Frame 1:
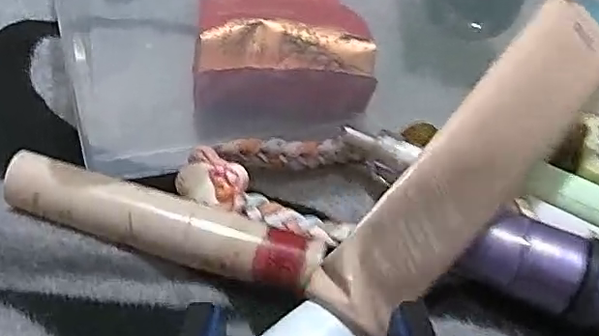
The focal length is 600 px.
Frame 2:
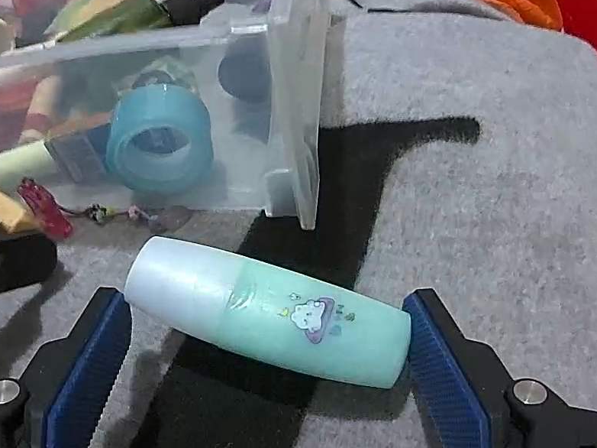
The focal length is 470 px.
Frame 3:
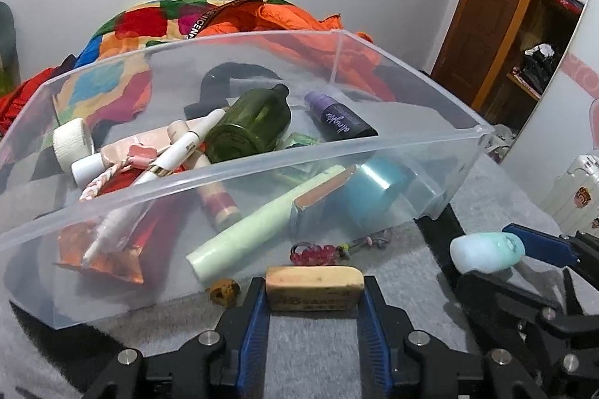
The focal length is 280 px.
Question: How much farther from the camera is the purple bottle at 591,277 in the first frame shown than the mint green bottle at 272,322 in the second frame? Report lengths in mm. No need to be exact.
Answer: 30 mm.

